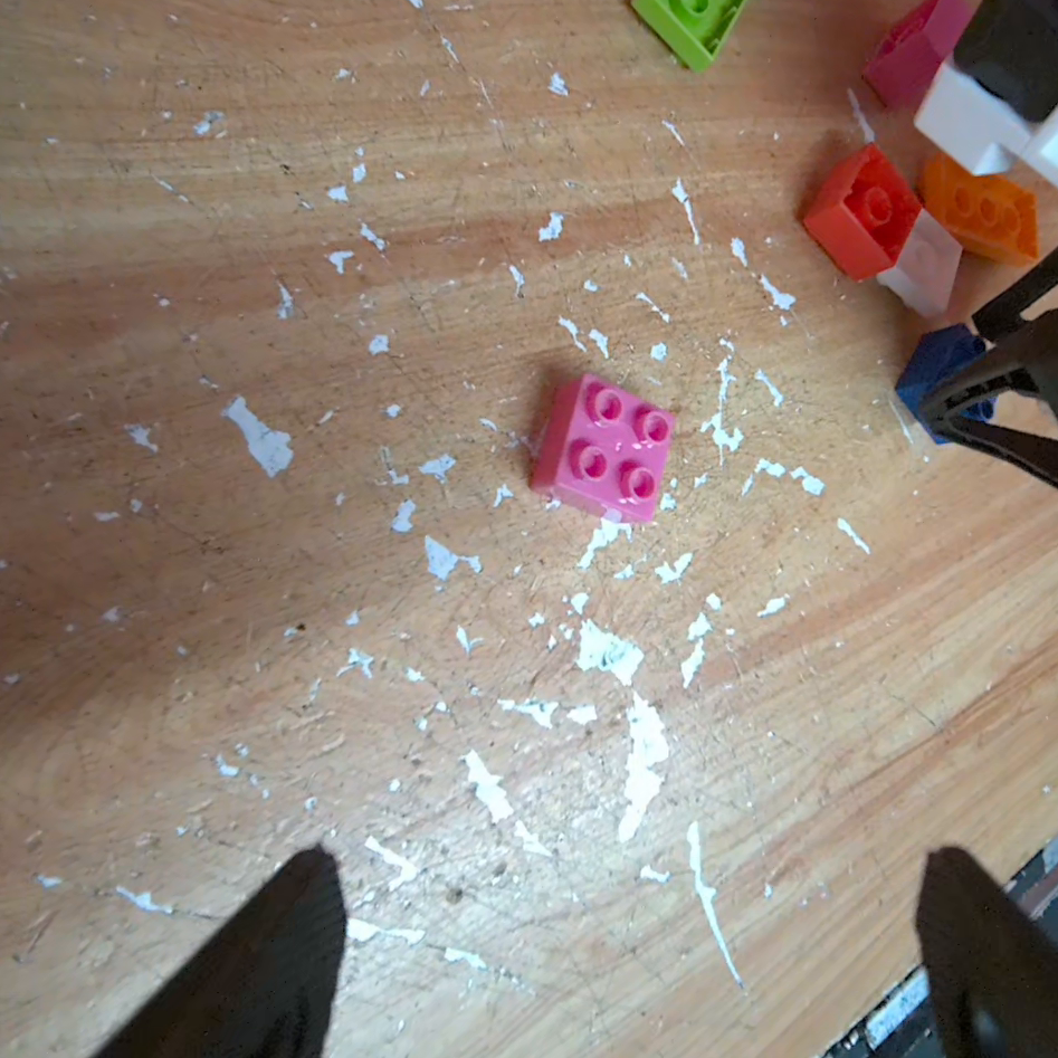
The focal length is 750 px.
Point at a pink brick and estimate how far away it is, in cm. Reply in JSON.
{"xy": [610, 437], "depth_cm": 21.2}
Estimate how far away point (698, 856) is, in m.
0.234
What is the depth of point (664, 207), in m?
0.253
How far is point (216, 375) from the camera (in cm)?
18.2
